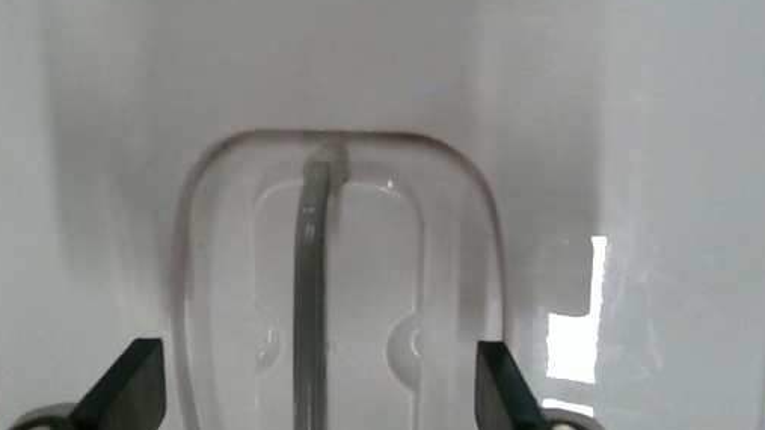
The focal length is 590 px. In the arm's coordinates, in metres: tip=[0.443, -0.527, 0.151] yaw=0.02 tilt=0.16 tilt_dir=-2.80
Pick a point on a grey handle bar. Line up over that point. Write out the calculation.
Grey handle bar: pixel (310, 302)
Spot straight below the gripper: (325, 363)
Offset right in the image ~ -0.005 m
Offset up in the image ~ 0.019 m
Image right, in the arm's axes = (cos(yaw), sin(yaw)) = (cos(0.02), sin(0.02)) = (1.000, 0.020)
Image up, in the arm's axes = (-sin(yaw), cos(yaw)) = (-0.020, 1.000)
Move = offset right * image right + offset up * image up = -0.005 * (1.000, 0.020) + 0.019 * (-0.020, 1.000) = (-0.005, 0.019) m
New position = tip + move = (0.443, -0.527) + (-0.005, 0.019) = (0.438, -0.508) m
Distance to move = sqrt((-0.005)**2 + 0.019**2) = 0.01965 m
Lined up before moving (within 0.02 m)? 0.01965 < 0.02, so yes
